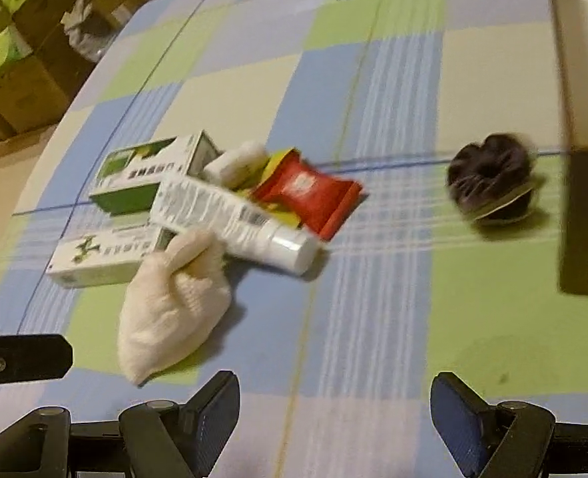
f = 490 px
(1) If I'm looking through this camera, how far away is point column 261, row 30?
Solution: 56.1 cm.
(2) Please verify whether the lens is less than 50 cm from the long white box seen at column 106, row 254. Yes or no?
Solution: Yes.
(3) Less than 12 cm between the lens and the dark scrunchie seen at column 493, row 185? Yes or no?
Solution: No.
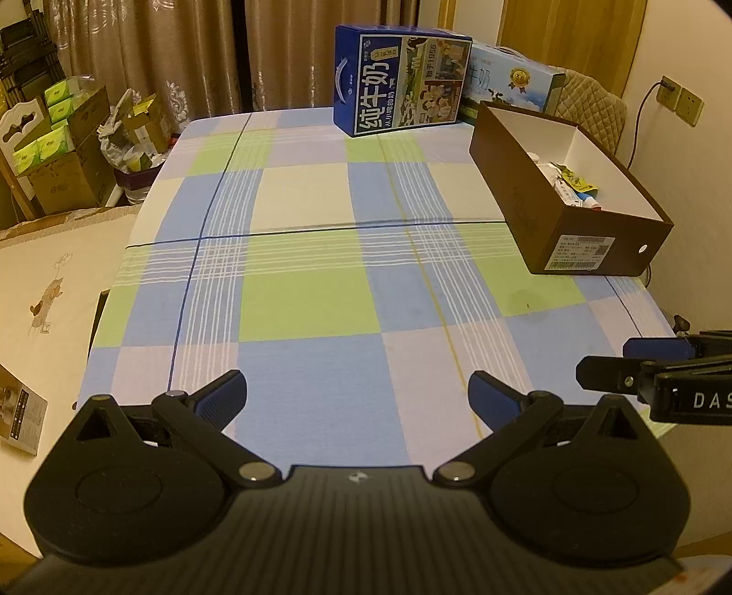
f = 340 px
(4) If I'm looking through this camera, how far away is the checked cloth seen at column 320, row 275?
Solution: 40.6 cm.
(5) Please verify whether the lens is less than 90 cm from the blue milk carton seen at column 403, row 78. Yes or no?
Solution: Yes.
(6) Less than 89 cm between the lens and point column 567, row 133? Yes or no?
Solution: Yes.
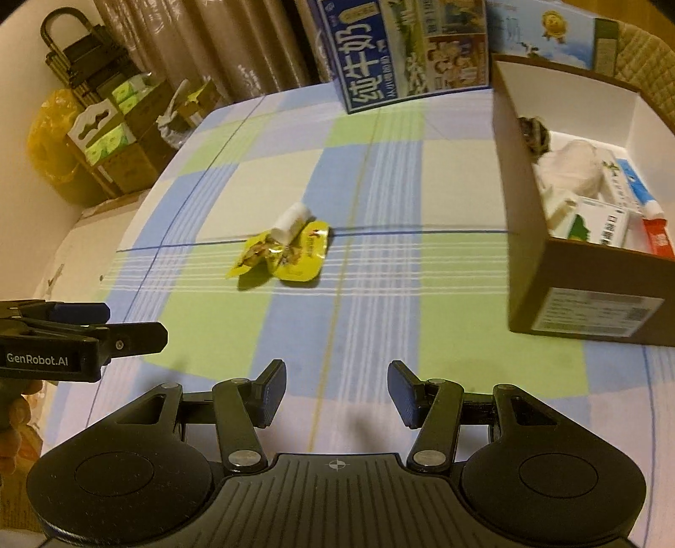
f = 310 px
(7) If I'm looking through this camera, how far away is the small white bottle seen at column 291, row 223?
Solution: 33.3 cm.
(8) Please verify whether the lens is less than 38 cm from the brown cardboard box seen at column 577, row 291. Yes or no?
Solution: Yes.
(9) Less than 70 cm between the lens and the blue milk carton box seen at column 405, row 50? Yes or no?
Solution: Yes.
